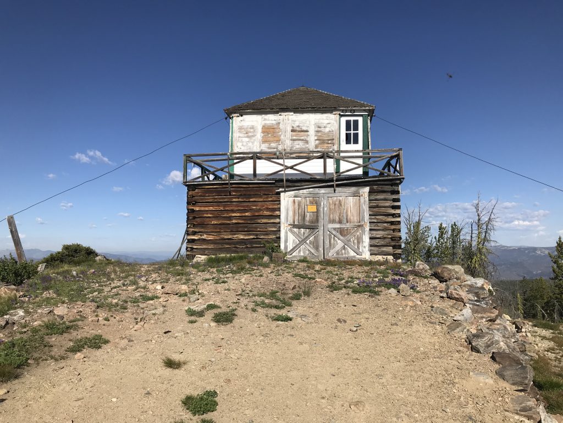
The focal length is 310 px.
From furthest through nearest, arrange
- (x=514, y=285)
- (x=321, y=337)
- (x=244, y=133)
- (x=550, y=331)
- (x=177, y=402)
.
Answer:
(x=514, y=285) → (x=244, y=133) → (x=550, y=331) → (x=321, y=337) → (x=177, y=402)

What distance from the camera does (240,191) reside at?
15.7m

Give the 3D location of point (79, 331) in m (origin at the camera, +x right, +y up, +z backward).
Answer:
(-4.68, -2.78, -7.20)

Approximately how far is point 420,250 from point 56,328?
21003mm

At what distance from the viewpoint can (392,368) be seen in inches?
245

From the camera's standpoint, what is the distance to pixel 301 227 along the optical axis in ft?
49.7

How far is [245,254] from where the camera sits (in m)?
15.1

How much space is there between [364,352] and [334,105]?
13390mm

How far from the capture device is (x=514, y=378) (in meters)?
5.96

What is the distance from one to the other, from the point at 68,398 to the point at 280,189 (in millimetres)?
11744

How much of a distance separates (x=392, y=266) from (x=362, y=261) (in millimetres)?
1501

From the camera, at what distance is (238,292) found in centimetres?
1010

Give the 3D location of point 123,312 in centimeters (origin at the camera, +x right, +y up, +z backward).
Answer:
(-428, -274, -841)

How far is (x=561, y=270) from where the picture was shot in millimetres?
38719

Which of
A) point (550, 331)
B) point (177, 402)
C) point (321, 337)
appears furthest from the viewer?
point (550, 331)

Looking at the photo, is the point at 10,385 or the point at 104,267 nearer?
the point at 10,385

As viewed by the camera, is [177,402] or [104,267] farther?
[104,267]

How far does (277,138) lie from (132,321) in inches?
476

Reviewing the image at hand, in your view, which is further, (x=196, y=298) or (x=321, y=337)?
(x=196, y=298)

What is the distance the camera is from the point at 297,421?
4.72 meters

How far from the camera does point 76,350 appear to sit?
6.38 m

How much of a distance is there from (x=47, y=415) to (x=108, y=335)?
2.68m

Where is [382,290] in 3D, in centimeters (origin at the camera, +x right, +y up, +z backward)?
(339, -264, -1034)
